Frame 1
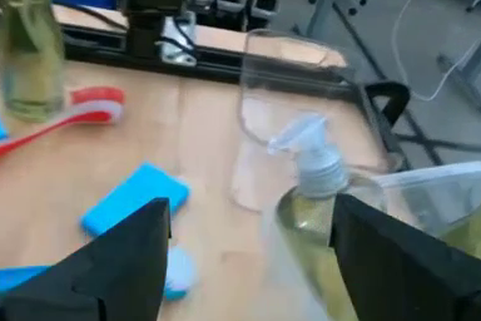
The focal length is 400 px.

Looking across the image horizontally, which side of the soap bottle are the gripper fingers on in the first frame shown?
Right
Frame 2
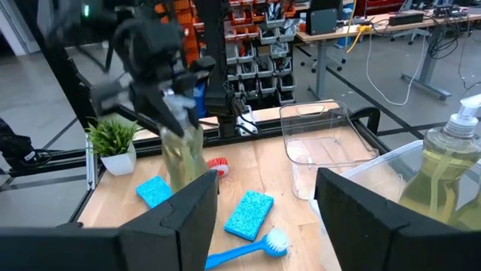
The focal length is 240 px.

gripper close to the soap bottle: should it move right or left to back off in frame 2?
Left
